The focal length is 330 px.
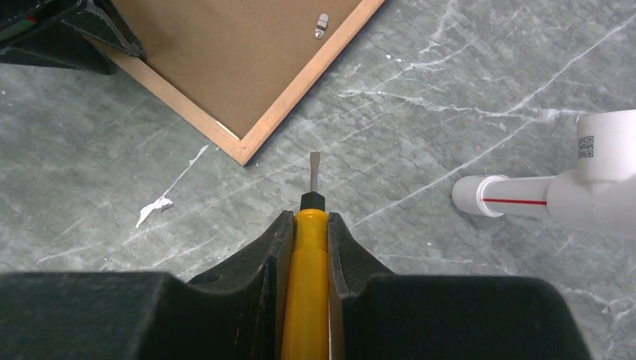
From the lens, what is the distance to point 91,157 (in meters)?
0.27

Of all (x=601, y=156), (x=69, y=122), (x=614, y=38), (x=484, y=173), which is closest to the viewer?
(x=601, y=156)

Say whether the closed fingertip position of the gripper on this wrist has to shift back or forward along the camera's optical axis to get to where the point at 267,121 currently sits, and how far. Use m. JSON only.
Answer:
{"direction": "forward", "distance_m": 0.127}

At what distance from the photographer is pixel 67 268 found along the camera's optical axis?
263mm

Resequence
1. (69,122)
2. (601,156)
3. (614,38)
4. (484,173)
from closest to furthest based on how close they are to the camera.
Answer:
1. (601,156)
2. (69,122)
3. (484,173)
4. (614,38)

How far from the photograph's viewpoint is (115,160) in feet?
0.89

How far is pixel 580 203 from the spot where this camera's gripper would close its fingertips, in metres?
0.14

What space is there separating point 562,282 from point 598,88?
202 millimetres

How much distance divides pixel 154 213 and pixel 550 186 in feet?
0.94

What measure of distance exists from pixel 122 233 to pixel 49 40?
14.8 cm

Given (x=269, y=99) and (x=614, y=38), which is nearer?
(x=269, y=99)

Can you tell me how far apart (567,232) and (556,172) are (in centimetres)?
6.1

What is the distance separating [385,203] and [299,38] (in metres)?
0.17

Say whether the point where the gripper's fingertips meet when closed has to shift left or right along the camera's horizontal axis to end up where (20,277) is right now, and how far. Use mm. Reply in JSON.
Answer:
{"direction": "left", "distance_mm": 26}

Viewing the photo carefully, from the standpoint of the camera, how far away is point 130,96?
0.896 ft

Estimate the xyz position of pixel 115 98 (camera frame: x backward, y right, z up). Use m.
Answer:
(-0.271, -0.176, 0.067)

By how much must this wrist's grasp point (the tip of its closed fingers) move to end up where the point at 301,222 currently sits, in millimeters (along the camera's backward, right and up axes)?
(11, -4, 0)

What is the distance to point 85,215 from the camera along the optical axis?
26.6cm

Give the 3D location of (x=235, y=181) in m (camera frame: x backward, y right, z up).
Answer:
(-0.282, -0.077, -0.002)

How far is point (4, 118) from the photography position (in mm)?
261

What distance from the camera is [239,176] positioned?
28.3 cm

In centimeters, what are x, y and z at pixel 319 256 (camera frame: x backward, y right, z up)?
(-12.0, -0.1, -2.9)

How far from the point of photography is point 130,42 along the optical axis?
0.25 m

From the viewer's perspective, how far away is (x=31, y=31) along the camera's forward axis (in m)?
0.19

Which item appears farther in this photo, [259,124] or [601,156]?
[259,124]

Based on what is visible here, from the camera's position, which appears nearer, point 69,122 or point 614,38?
point 69,122

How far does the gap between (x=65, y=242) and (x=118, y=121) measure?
0.11m
